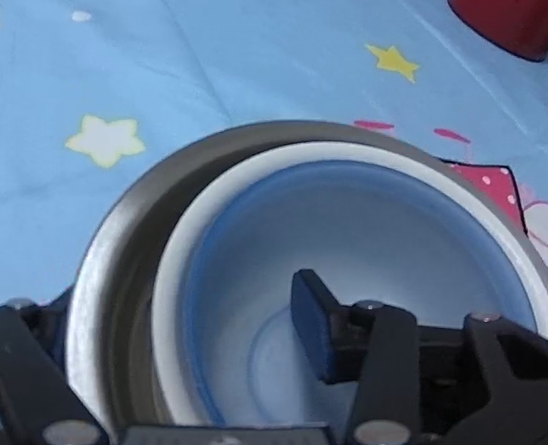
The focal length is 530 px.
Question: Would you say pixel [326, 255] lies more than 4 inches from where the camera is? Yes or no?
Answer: Yes.

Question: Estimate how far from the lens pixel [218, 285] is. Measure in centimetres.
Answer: 14.3 centimetres.

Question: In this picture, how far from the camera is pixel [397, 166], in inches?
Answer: 6.2 inches.

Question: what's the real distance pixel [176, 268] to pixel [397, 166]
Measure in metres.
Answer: 0.076 metres.

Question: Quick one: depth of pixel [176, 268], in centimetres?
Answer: 11.9 centimetres.

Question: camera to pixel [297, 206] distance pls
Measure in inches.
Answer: 6.1 inches.

